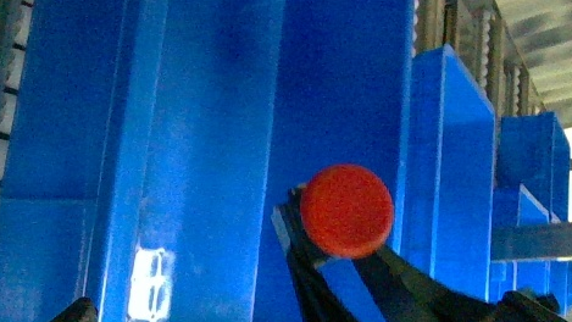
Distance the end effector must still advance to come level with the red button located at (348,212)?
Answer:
about 9cm
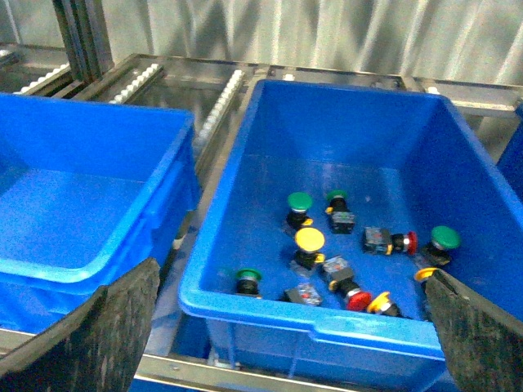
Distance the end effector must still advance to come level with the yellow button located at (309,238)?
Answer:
about 31cm
